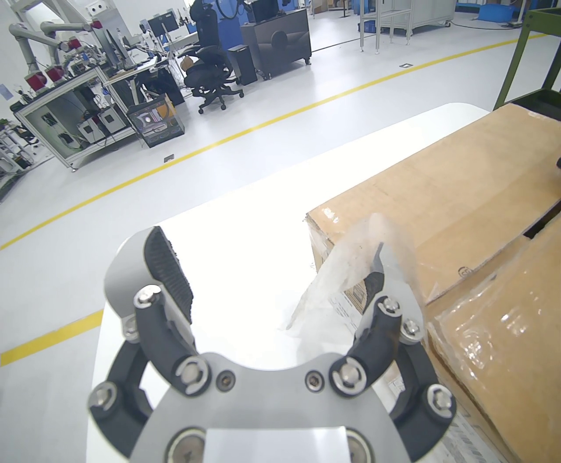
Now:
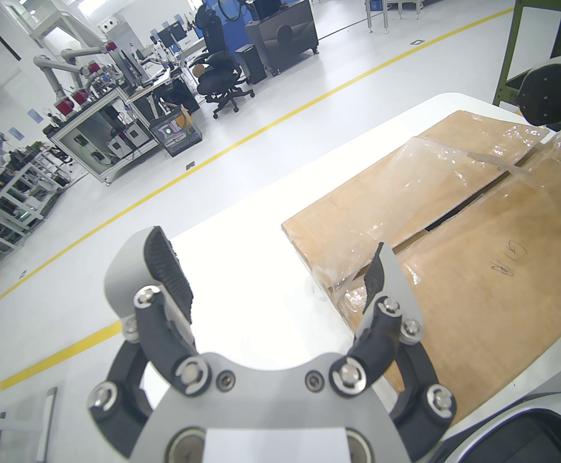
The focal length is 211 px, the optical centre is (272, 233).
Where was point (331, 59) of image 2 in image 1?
[322, 72]
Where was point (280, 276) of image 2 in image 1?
[278, 285]
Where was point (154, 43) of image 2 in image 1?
[143, 32]
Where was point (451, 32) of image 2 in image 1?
[438, 59]
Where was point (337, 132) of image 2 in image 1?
[326, 140]
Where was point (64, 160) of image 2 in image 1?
[29, 141]
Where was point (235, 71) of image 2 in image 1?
[226, 68]
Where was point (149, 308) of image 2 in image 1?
on the gripper
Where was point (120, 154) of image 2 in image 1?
[91, 139]
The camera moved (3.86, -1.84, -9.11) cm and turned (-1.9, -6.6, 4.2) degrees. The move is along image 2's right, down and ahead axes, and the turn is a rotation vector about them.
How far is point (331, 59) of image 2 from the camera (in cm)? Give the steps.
Match in image 1: (322, 72)
Lens distortion: too large to triangulate
Depth: about 273.6 cm
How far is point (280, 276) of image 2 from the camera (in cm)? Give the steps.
Match in image 1: (278, 285)
Lens distortion: small
Without the rotation = (278, 285) rotated by (1.9, 6.6, -4.2) degrees = (306, 277)
Shift in x = 306 - 280 = 26 px
Pixels from centre = 306 - 272 = 34 px
Depth = (focal length * move right - pixels from centre * move ahead) / shift = (211 * 3.86 - 34 * (-9.11)) / 26 = (814.46 - (-309.74)) / 26 = 1124.2 / 26 = 43.2 cm
